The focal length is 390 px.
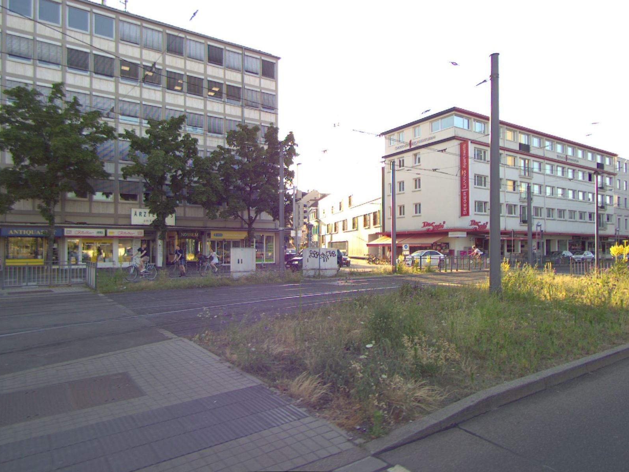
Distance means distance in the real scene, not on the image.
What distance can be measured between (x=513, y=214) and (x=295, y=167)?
30192mm

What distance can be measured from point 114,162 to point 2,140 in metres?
7.59

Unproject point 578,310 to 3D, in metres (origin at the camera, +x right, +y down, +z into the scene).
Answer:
(5.55, 1.51, 8.49)

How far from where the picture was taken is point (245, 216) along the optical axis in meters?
36.0

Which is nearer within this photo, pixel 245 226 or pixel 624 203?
pixel 245 226

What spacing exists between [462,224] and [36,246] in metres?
41.3

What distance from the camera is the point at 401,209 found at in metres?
48.0

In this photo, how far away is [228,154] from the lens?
28190mm

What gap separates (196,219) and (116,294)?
22057 millimetres

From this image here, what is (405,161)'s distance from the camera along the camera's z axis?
4711 centimetres

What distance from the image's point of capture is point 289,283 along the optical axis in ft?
53.4

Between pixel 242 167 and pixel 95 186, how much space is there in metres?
11.5

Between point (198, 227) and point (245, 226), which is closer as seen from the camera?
point (198, 227)

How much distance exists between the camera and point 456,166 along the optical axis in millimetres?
42128

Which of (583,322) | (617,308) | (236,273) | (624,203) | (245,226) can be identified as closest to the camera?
(583,322)

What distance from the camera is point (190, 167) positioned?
91.1 feet

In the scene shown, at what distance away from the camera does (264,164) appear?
33386mm

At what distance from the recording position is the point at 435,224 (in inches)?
1630

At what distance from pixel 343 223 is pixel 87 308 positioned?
58659 millimetres

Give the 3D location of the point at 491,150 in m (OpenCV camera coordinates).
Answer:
(4.74, -2.19, 10.68)

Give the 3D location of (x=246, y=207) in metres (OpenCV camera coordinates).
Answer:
(-5.58, -2.18, 31.23)

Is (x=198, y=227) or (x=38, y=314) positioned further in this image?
(x=198, y=227)

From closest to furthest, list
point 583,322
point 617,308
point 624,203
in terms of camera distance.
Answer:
point 583,322, point 617,308, point 624,203
